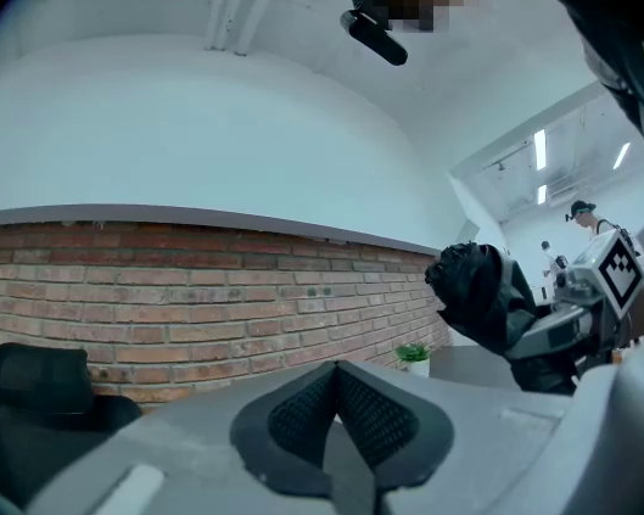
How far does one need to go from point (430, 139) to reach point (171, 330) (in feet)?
7.503

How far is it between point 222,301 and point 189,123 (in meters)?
0.660

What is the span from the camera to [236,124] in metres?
0.619

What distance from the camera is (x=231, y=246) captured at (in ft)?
1.987

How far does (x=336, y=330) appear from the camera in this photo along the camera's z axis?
0.694 metres

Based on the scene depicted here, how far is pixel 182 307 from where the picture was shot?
46.6cm

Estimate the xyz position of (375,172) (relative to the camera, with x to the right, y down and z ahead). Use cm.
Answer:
(31.2, -50.6, 100.8)

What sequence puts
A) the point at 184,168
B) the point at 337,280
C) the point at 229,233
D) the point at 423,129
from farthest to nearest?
1. the point at 423,129
2. the point at 337,280
3. the point at 229,233
4. the point at 184,168

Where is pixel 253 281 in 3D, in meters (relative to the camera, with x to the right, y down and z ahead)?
(-0.234, 0.082, 0.606)

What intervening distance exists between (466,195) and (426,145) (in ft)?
2.041

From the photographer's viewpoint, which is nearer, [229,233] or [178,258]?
[178,258]

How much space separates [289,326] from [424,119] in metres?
2.267

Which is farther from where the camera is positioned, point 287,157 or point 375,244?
point 375,244

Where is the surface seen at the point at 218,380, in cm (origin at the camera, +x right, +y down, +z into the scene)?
(-31.2, 36.3, 44.3)

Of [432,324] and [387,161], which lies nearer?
[432,324]

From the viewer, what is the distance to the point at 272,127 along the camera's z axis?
711 millimetres

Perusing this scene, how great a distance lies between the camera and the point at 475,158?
120.6 cm

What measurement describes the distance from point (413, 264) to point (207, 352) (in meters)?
1.171

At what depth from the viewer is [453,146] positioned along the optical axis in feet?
4.231

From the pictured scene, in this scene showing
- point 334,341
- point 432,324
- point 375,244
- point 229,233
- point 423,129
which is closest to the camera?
point 229,233

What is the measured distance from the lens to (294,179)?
667mm

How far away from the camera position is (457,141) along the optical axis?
49.59 inches

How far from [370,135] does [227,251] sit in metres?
1.261
